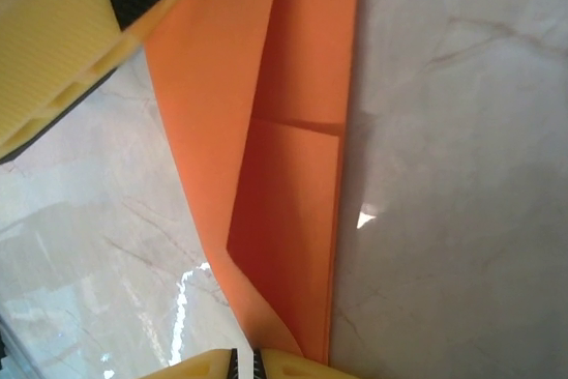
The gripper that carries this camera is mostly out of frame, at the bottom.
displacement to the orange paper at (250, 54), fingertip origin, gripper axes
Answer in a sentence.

The three-part move needed to put the fingertips on the orange paper at (250, 54) is 0.0 centimetres right, 6.6 centimetres up and 0.9 centimetres forward.

